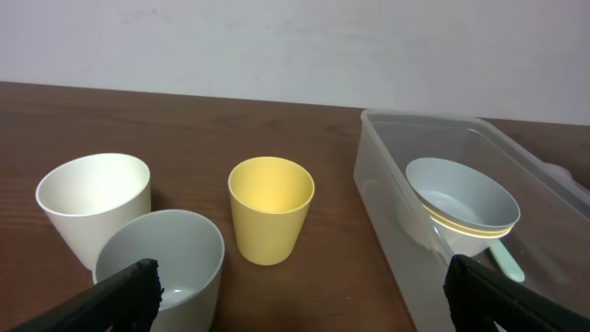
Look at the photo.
<question>Tell me the distance from the camera to the white cup at x=93, y=203. [cm]</question>
<answer>26.9 cm</answer>
<question>Where along the depth axis is the bowl at x=461, y=197, counting from the camera, in cm?</question>
<answer>36.7 cm</answer>
<question>Checking: how far is the point at x=240, y=15 from my camera right now, in cm?</question>
<answer>50.8 cm</answer>
<question>Which is farther away in this picture, the point at x=62, y=209 or the point at x=347, y=35?</question>
<answer>the point at x=347, y=35</answer>
<question>Range to the point at x=241, y=219, in cm?</question>
<answer>25.2 cm</answer>
<question>From the viewpoint of this shot, is the point at x=83, y=155 under 20 cm away? Return a boolean.</question>
<answer>false</answer>
